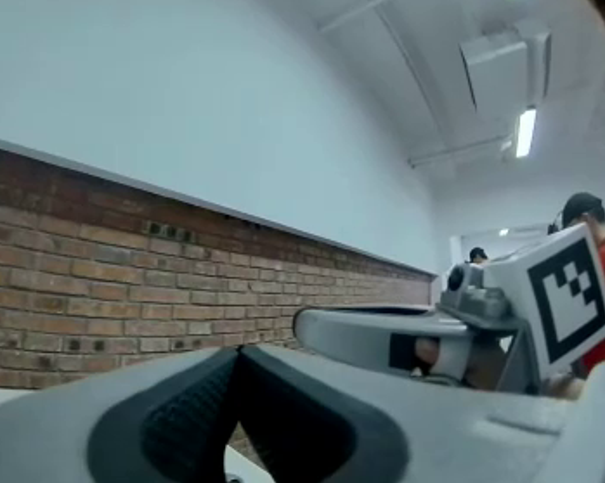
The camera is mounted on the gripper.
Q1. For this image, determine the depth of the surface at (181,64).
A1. 0.77 m

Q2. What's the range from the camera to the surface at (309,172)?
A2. 1.39 m

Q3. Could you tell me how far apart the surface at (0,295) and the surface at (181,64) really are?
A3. 0.97 m

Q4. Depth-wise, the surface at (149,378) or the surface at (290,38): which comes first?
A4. The surface at (149,378)

